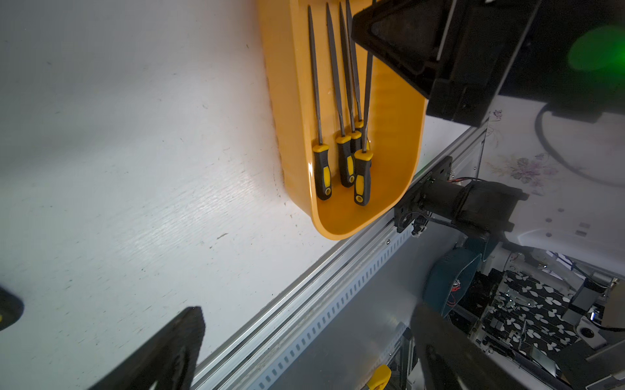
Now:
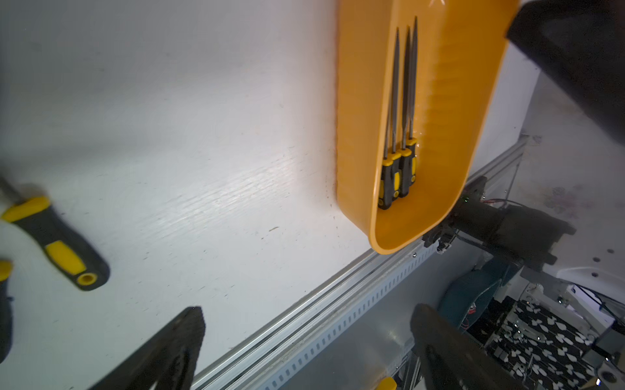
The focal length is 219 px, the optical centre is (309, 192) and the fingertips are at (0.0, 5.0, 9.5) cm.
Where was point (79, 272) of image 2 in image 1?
out of view
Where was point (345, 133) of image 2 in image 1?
[281, 131]
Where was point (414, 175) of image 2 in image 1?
[370, 159]
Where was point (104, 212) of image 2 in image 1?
[4, 244]
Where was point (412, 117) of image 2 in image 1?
[358, 98]
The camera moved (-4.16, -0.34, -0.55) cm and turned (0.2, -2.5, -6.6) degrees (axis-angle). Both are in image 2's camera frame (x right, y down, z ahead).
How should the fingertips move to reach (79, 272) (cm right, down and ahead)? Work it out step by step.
Match in image 1: out of view, so can't triangulate
Depth ≈ 12.9 cm
Right of the camera ≈ -13.6 cm
Down from the camera ≈ 4.5 cm
Offset = (right, down, depth) − fingertips = (-13.6, 4.5, 12.9) − (0.0, 5.0, 9.5) = (-13.6, -0.5, 3.4) cm
Between the fingers? no
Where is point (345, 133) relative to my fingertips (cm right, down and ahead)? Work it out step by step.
Match in image 1: (281, 131)
Lens distortion: small
Without the rotation = (281, 131) rotated by (-0.2, 2.5, 6.6) degrees = (298, 130)
Parallax in x = 298 − 345 = -47 px
Pixels from centre = 298 − 309 = -11 px
Depth = (focal length × move right − pixels from centre × move ahead) / parallax = (219 × (-4.16) − (-11) × (-0.55)) / (-47) = (-911.04 − 6.05) / (-47) = -917.09 / (-47) = 19.5 cm
Right of the camera ≈ 3.3 cm
Down from the camera ≈ -4.9 cm
Offset = (right, down, depth) − fingertips = (3.3, -4.9, 19.5) − (0.0, 5.0, 9.5) = (3.3, -9.9, 10.0) cm
Between the fingers? no
